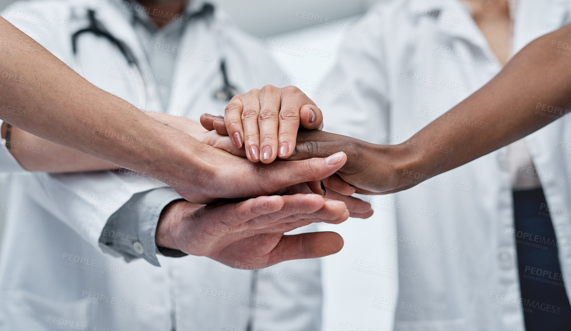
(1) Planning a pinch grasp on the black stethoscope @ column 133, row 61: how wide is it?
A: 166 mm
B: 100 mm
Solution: A
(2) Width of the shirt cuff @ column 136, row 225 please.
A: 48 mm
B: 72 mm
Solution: B
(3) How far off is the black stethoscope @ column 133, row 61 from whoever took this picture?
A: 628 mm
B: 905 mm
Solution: A
